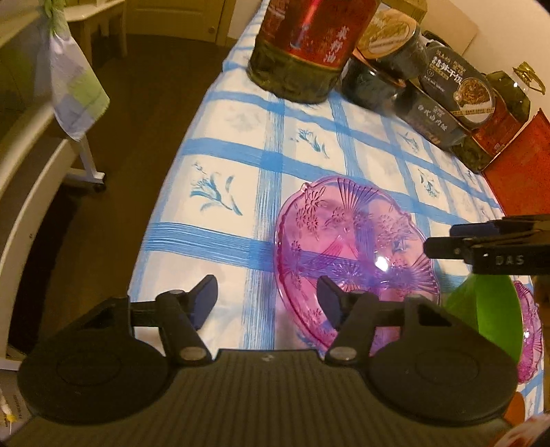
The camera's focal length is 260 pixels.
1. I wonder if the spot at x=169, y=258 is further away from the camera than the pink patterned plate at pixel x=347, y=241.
No.
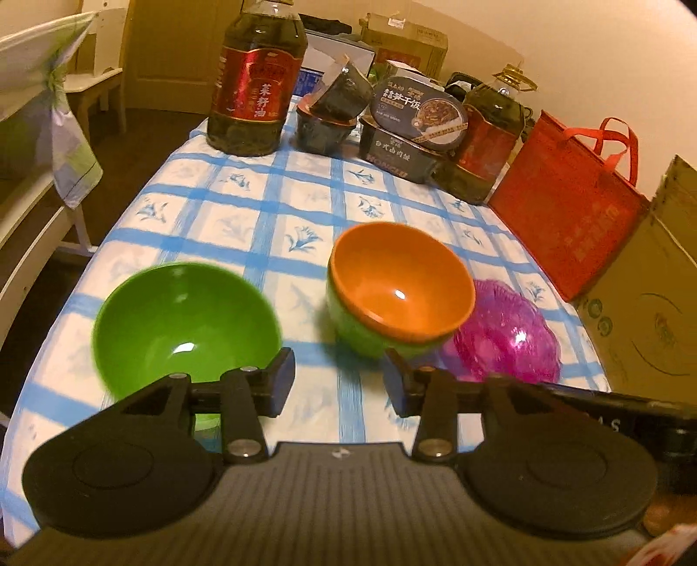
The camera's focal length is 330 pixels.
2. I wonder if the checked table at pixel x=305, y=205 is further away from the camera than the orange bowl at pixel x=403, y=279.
Yes.
